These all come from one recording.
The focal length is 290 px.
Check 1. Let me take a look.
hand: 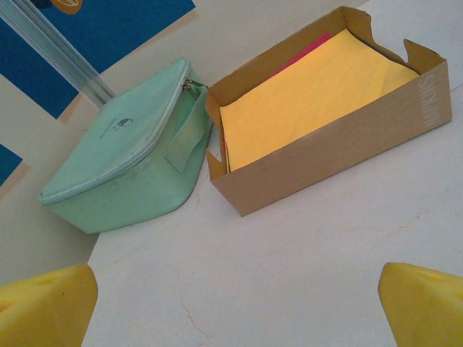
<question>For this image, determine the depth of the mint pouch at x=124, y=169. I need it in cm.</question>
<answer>The mint pouch at x=124, y=169 is at a depth of 31.7 centimeters.</answer>
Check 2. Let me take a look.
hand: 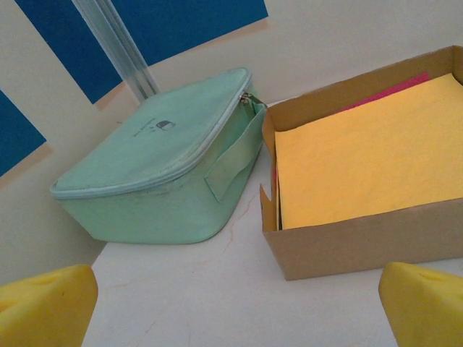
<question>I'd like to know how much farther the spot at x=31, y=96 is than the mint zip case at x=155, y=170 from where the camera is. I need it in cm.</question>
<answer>Compared with the mint zip case at x=155, y=170, the spot at x=31, y=96 is farther from the lens by 11.0 centimeters.</answer>
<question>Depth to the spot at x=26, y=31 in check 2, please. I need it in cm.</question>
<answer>The camera is separated from the spot at x=26, y=31 in check 2 by 38.6 centimeters.</answer>
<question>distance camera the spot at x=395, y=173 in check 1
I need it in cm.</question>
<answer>The distance from the camera to the spot at x=395, y=173 in check 1 is 23.0 centimeters.</answer>
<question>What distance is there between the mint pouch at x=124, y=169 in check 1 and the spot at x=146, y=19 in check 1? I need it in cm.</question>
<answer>The real-world distance between the mint pouch at x=124, y=169 in check 1 and the spot at x=146, y=19 in check 1 is approximately 35.2 centimeters.</answer>
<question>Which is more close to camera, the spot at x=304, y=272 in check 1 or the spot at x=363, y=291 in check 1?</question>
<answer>Of the spot at x=363, y=291 in check 1 and the spot at x=304, y=272 in check 1, the one nearer the lens is the spot at x=363, y=291 in check 1.</answer>
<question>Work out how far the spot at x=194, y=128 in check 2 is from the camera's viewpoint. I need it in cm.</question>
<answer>Along the camera's viewing axis, the spot at x=194, y=128 in check 2 is 31.8 centimeters out.</answer>
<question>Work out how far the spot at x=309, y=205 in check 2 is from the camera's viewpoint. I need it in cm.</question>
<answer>The z-distance from the camera to the spot at x=309, y=205 in check 2 is 25.4 centimeters.</answer>
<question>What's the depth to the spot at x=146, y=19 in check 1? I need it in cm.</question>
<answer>The spot at x=146, y=19 in check 1 is at a depth of 52.4 centimeters.</answer>
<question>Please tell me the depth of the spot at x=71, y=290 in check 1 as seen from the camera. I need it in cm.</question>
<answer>The estimated depth of the spot at x=71, y=290 in check 1 from the camera is 8.1 centimeters.</answer>
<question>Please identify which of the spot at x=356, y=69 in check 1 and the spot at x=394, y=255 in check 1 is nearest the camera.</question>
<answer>Between the spot at x=394, y=255 in check 1 and the spot at x=356, y=69 in check 1, the nearer to the camera turns out to be the spot at x=394, y=255 in check 1.</answer>
